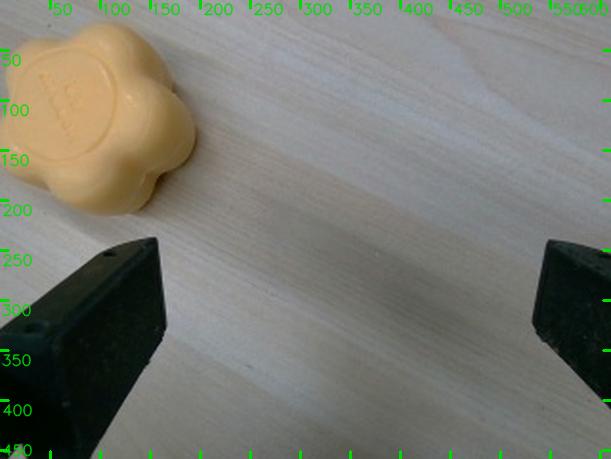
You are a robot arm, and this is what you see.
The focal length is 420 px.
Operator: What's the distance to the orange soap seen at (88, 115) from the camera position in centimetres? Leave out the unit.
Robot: 13.2
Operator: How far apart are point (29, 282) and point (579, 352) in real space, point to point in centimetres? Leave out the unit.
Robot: 18.8
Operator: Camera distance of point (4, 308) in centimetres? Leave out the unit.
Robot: 17.0
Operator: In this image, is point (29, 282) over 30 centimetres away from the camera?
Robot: no
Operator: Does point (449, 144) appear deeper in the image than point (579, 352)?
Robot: yes
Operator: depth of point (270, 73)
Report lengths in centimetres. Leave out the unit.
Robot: 16.0
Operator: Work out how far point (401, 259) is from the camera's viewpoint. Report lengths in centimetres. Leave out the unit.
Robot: 14.6
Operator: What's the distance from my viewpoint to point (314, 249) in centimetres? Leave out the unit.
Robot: 15.1
